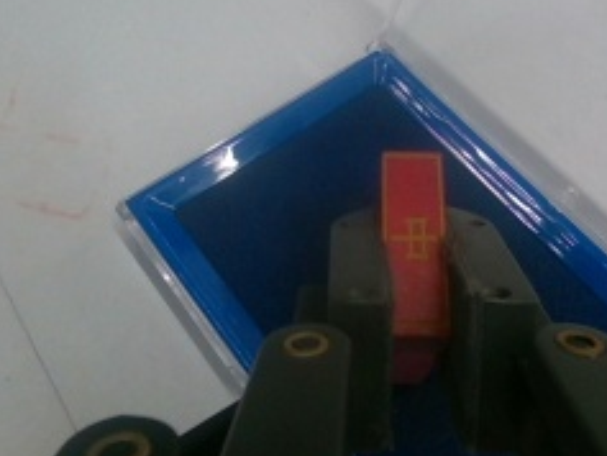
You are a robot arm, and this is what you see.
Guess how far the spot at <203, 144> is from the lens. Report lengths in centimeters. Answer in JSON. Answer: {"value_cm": 16.5}
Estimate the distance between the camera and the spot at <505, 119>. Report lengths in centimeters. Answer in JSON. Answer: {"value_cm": 16.5}
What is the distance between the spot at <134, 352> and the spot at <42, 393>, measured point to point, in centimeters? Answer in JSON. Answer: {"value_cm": 2.2}
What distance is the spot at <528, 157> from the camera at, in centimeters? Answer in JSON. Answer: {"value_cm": 15.8}
